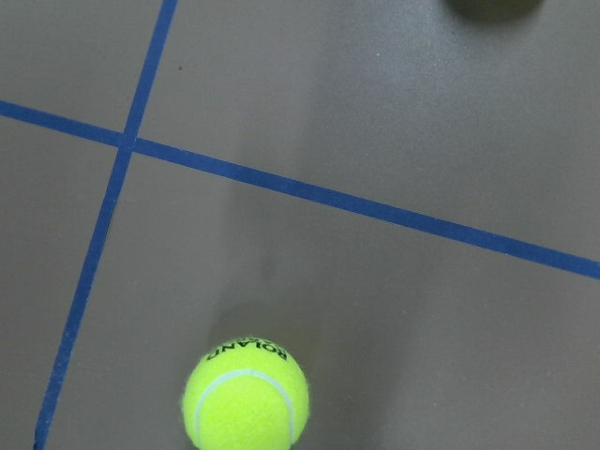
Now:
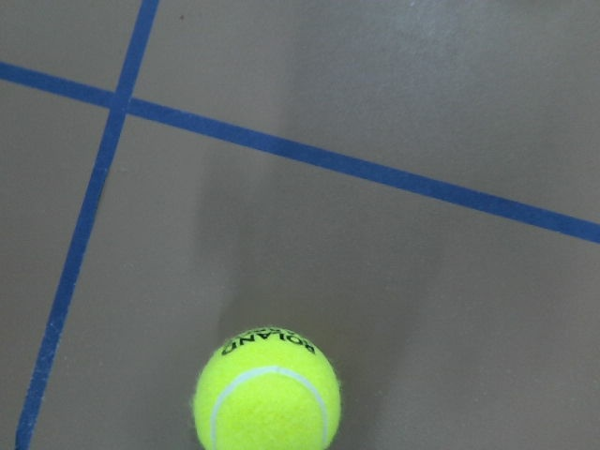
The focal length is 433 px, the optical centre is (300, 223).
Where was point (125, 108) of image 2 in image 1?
[131, 147]
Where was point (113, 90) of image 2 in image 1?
[122, 131]
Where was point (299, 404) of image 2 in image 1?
[268, 402]
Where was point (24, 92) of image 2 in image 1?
[47, 134]
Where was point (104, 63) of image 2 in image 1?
[114, 109]
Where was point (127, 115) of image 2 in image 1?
[133, 153]
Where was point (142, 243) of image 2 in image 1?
[144, 263]
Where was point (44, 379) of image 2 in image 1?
[59, 381]
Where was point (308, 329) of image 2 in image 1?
[287, 339]
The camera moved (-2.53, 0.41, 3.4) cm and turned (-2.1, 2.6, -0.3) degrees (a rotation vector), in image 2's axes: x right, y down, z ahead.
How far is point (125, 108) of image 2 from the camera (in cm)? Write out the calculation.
Same point in image 1: (131, 147)
Lens distortion: small
Corrected for the turn = (131, 147) rotated by (2.1, -2.6, 0.3) degrees = (107, 128)
Parallax in y = 128 - 108 = 20 px
Pixels from centre = 128 - 223 = -95 px
Depth = (focal length * move down - pixels from centre * move ahead) / parallax = (433 * 0.41 - (-95) * 3.4) / 20 = (177.53 - (-323)) / 20 = 500.53 / 20 = 25.0 cm
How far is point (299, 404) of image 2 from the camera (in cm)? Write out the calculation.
Same point in image 1: (268, 402)
Lens distortion: small
Corrected for the turn = (268, 402) rotated by (2.1, -2.6, 0.3) degrees = (248, 384)
Parallax in x = 248 - 299 = -51 px
Pixels from centre = 248 - 300 = -52 px
Depth = (focal length * move right - pixels from centre * move ahead) / parallax = (433 * (-2.53) - (-52) * 3.4) / (-51) = (-1095.49 - (-176.8)) / (-51) = -918.69 / (-51) = 18.0 cm
